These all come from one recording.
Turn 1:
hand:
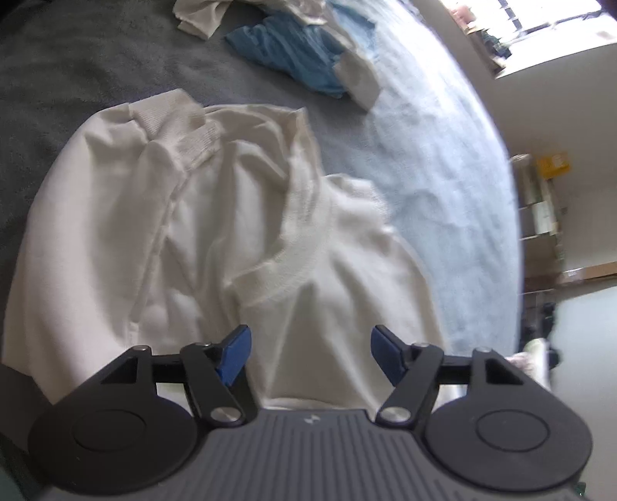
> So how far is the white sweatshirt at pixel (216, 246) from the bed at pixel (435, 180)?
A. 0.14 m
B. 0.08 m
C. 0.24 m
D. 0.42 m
D. 0.42 m
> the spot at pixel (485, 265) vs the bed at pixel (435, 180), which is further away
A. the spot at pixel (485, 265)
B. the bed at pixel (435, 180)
A. the spot at pixel (485, 265)
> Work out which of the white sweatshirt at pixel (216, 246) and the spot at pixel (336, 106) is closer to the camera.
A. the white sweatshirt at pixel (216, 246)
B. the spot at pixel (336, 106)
A. the white sweatshirt at pixel (216, 246)
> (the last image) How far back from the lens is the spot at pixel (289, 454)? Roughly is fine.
0.05 m
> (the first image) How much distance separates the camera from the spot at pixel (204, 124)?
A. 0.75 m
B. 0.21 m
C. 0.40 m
B. 0.21 m
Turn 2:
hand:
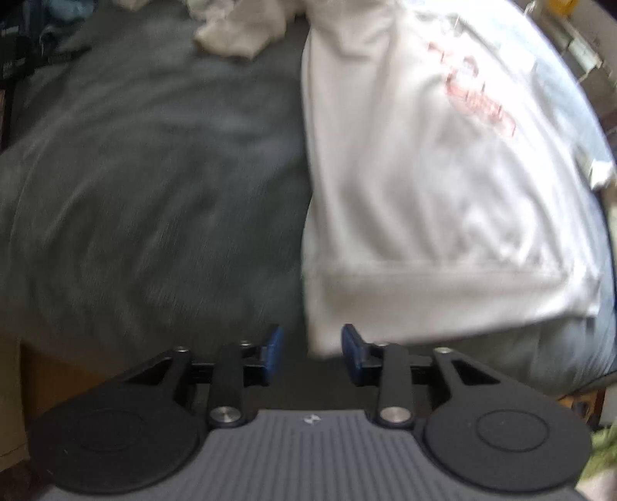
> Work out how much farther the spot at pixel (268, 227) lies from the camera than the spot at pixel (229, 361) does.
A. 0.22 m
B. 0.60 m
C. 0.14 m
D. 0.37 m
C. 0.14 m
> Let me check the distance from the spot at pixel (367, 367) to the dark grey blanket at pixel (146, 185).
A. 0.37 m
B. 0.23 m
B. 0.23 m
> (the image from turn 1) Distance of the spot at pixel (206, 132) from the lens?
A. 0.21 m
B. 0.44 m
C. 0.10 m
A. 0.21 m
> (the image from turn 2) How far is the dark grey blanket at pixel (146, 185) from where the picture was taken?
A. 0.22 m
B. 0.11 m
A. 0.22 m
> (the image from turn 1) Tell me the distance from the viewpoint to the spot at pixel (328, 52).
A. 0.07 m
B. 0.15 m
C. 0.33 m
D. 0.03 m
C. 0.33 m
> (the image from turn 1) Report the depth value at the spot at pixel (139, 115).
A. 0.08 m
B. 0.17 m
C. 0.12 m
B. 0.17 m
